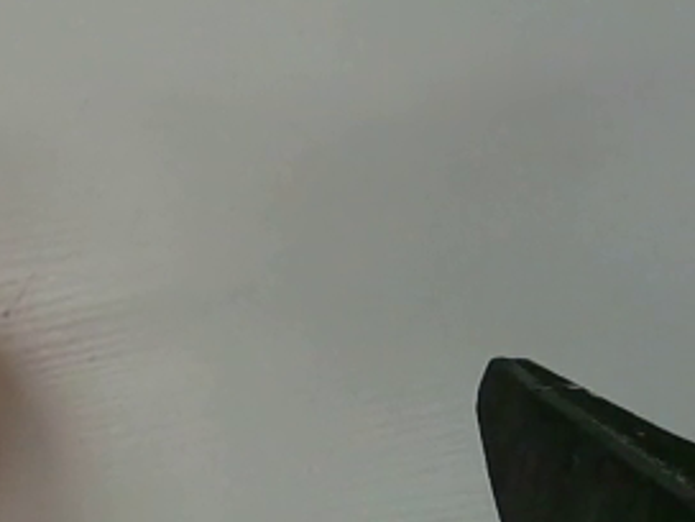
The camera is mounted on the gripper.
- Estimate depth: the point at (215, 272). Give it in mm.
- 365 mm.
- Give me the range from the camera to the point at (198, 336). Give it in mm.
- 358 mm.
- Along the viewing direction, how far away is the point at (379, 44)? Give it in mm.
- 399 mm.
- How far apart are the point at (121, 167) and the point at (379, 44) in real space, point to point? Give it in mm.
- 112 mm.
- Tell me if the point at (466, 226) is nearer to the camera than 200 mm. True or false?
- False.
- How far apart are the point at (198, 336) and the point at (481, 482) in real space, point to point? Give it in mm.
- 108 mm.
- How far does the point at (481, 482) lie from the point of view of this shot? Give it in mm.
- 350 mm.
